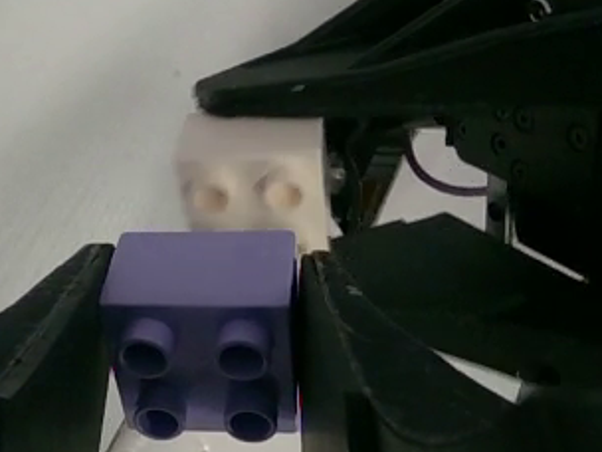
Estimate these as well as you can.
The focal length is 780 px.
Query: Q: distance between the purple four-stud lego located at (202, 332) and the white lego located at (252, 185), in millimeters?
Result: 51 millimeters
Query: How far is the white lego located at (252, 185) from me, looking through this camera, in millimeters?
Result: 167 millimeters
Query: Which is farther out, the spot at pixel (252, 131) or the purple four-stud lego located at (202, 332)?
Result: the spot at pixel (252, 131)
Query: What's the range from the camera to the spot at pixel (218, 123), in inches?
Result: 6.8 inches
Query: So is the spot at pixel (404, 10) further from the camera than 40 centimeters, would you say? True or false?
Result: false
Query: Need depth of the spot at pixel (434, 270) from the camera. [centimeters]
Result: 20.2 centimeters
